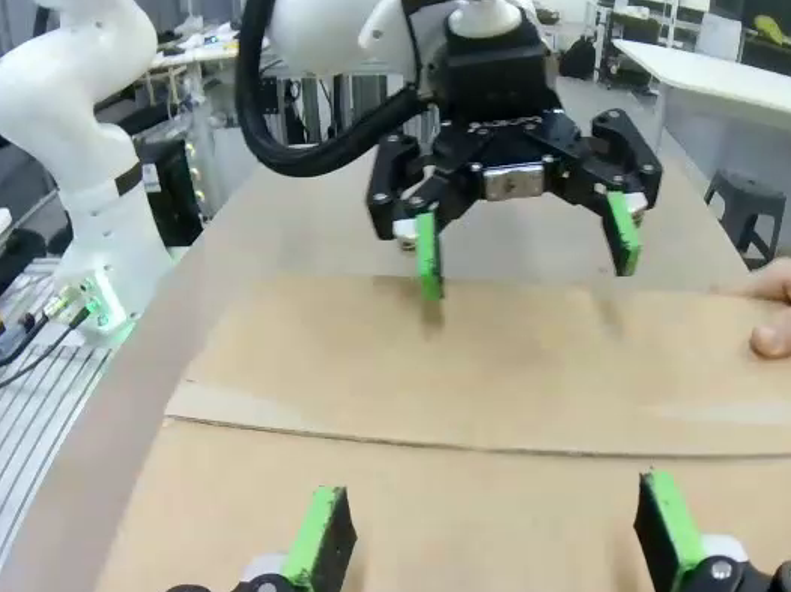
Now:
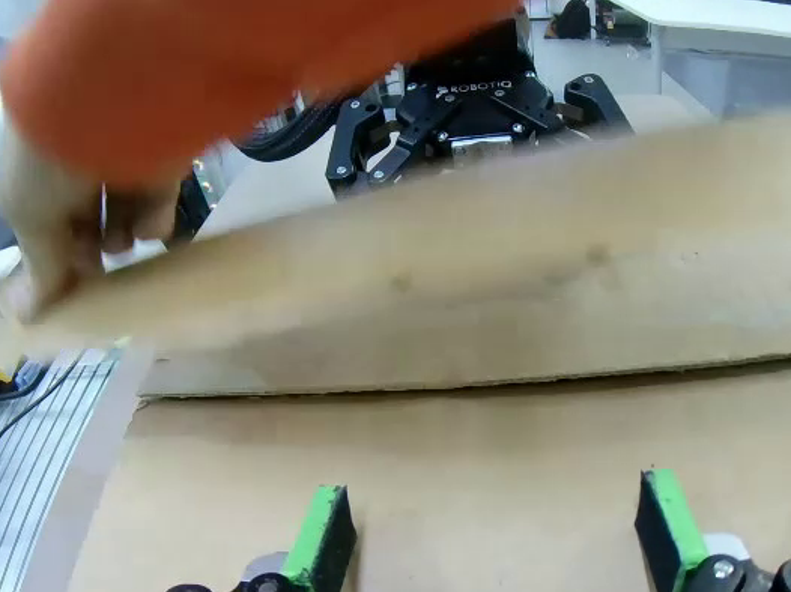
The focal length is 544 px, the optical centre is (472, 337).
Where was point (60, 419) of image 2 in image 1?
[35, 398]
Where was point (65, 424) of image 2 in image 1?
[39, 403]
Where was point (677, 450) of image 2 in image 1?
hidden
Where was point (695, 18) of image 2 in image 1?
[704, 83]
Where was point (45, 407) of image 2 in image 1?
[20, 383]
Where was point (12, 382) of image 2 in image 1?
out of view
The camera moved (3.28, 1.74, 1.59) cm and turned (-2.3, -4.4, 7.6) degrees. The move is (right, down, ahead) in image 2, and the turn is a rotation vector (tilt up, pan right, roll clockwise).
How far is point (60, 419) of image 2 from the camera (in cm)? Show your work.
In image 1: (35, 398)
Lens distortion: too large to triangulate
Depth ≈ 53.9 cm
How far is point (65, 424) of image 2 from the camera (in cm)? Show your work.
In image 1: (39, 403)
Lens distortion: too large to triangulate
Depth ≈ 53.3 cm
